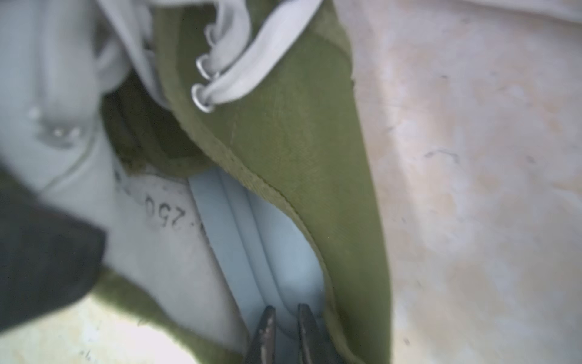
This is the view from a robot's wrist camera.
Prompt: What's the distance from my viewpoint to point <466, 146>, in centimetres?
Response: 10.8 cm

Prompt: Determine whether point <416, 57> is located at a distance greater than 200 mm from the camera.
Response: no

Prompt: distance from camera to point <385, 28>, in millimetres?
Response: 105 mm

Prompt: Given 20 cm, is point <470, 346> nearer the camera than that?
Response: yes

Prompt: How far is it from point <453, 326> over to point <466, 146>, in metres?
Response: 0.097 m

